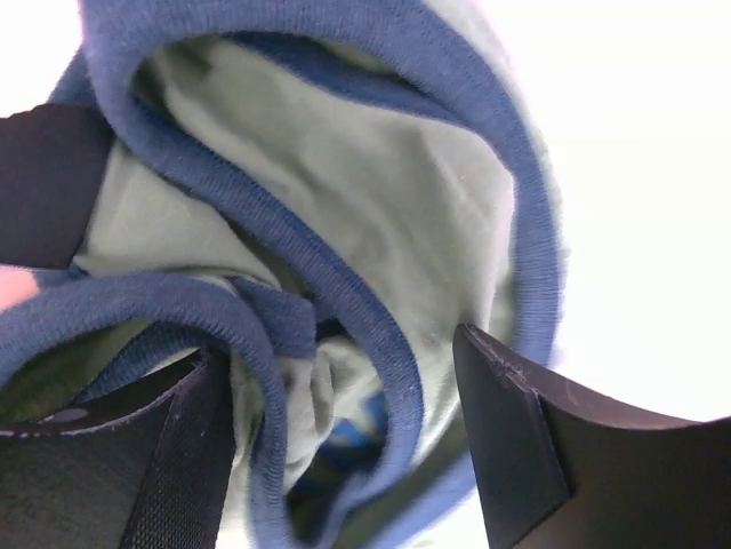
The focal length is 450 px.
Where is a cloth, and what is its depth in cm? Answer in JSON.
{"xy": [303, 182], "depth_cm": 11.7}
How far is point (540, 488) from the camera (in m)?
0.079
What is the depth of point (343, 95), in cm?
11.1
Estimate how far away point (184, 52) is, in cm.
10.3
